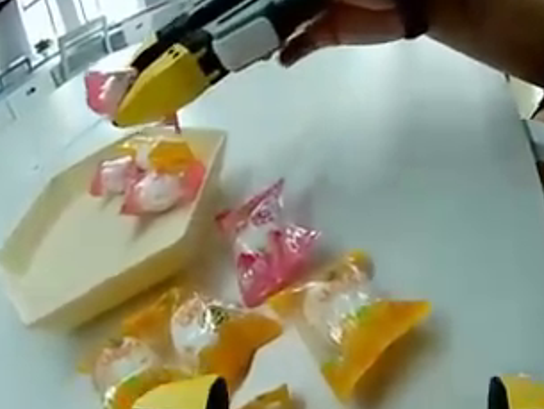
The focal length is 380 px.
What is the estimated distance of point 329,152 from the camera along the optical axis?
280mm

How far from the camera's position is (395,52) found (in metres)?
0.430

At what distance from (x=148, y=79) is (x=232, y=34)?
49mm

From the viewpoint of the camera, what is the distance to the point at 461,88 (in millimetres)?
314

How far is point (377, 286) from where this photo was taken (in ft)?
0.569

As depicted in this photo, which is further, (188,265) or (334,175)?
(334,175)

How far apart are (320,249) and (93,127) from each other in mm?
465

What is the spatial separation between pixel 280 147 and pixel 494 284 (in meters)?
0.201

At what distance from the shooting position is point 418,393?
0.414 feet

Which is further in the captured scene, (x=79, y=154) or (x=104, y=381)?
(x=79, y=154)

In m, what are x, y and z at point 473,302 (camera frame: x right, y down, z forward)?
(0.089, 0.045, 0.149)

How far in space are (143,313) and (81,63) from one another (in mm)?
2703

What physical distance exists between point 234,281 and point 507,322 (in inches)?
5.50

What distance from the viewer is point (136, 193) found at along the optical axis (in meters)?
0.257

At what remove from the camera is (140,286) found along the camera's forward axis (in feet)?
0.655

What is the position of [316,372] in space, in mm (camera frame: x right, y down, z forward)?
(16, 71, 148)

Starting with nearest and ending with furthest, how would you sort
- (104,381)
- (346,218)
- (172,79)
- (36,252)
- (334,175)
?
(104,381) → (172,79) → (346,218) → (334,175) → (36,252)

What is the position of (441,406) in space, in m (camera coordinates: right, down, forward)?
(0.060, 0.078, 0.119)

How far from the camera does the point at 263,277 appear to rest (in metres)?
0.189

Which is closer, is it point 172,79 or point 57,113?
point 172,79

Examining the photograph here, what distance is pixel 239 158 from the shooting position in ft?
1.017

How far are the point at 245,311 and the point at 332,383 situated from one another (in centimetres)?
6.0

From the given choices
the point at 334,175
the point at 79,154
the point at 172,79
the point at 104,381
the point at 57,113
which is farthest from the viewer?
the point at 57,113
